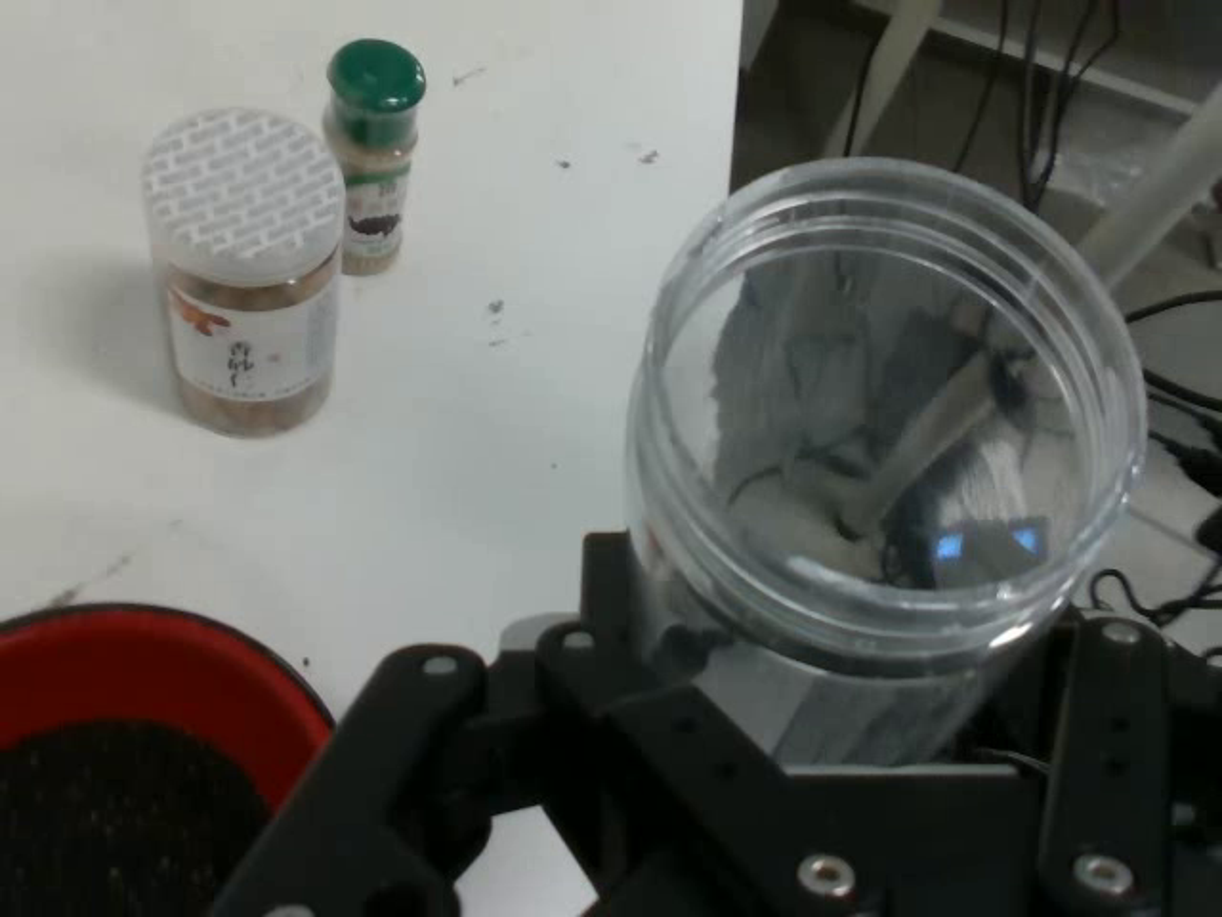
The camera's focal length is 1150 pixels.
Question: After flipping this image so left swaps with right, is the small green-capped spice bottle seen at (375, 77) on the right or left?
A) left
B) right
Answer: B)

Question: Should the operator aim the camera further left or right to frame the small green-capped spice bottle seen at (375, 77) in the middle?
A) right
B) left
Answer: B)

